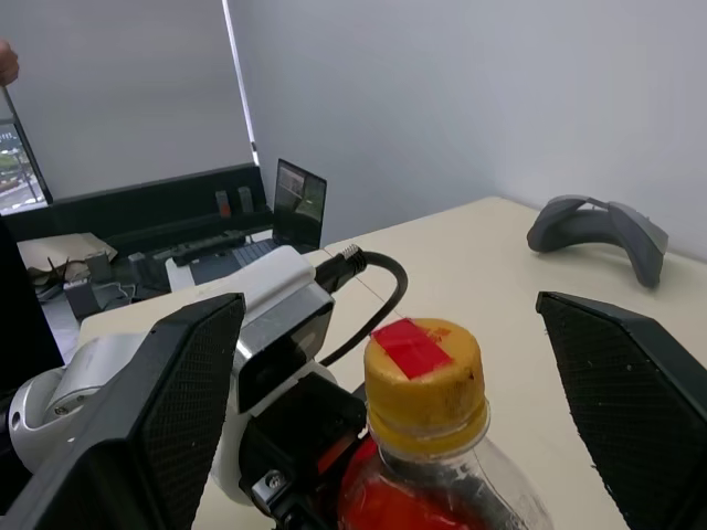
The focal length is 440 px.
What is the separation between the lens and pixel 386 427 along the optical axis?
0.097 metres

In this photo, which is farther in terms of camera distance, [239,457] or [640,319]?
[239,457]

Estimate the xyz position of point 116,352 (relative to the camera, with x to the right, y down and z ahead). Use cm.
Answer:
(-13.2, 4.9, 24.5)

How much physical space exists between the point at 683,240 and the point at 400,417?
0.649 metres

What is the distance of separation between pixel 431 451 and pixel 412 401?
0.049ft

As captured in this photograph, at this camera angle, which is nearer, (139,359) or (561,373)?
(139,359)

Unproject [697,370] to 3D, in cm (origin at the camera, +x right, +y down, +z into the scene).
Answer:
(5.3, 1.6, 6.5)

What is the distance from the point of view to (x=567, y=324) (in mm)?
91

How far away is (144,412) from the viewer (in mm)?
59

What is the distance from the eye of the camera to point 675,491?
0.063m

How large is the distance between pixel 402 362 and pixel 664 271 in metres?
0.592

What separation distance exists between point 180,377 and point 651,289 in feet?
1.924

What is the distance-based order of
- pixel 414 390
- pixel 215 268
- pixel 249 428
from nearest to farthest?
pixel 414 390, pixel 249 428, pixel 215 268

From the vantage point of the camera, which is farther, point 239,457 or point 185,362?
point 239,457

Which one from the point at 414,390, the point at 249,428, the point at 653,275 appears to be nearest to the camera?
the point at 414,390

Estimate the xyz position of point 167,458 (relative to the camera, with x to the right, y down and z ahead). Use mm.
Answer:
(-27, 29, 64)

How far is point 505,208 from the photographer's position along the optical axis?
77.6cm

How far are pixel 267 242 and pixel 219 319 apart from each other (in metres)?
0.963

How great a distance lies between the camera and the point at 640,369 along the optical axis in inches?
2.70

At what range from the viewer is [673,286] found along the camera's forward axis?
1.676 ft

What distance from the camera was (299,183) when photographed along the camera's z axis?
36.54 inches

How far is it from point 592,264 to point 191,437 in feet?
2.018

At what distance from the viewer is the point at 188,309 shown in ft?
0.282
